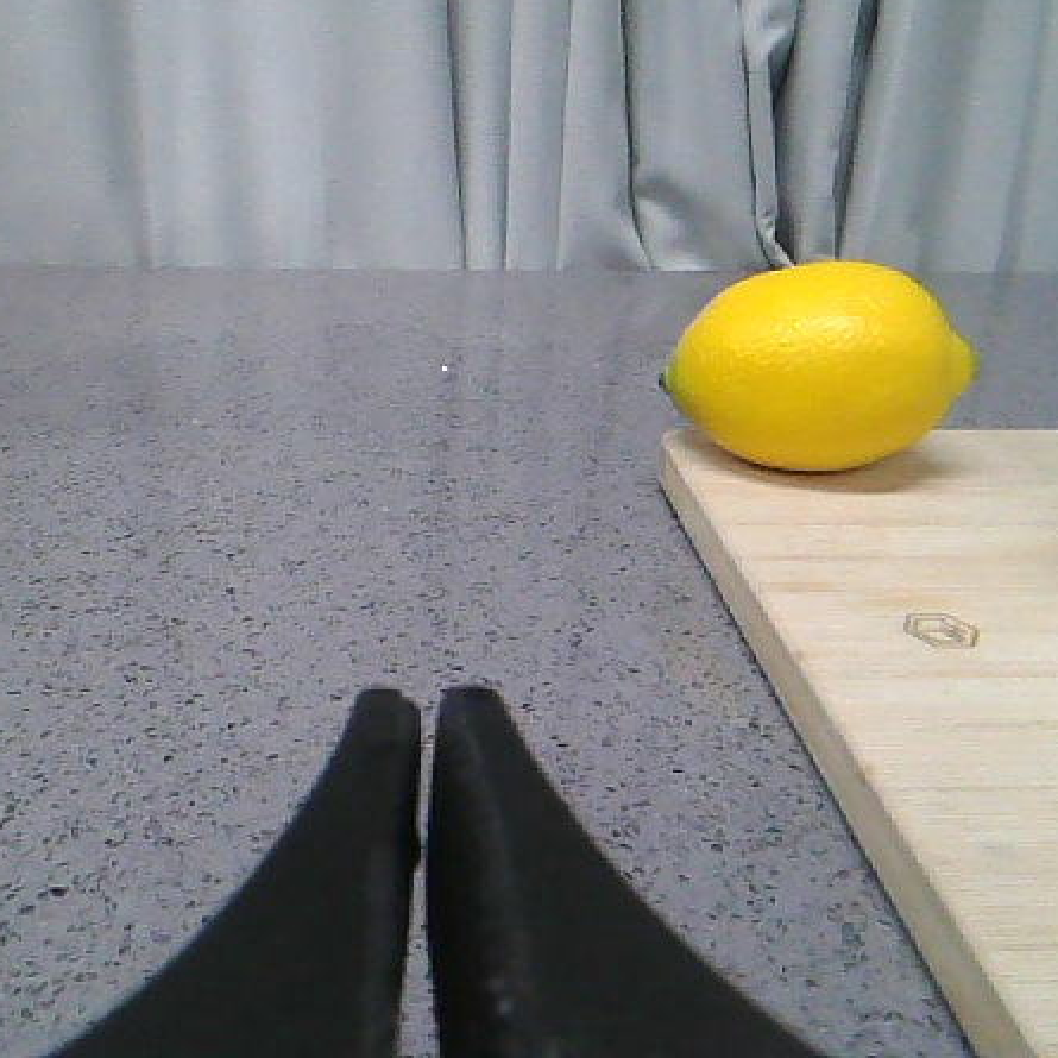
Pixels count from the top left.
object width the yellow lemon (mm):
75
the yellow lemon distance from lens (mm):
347
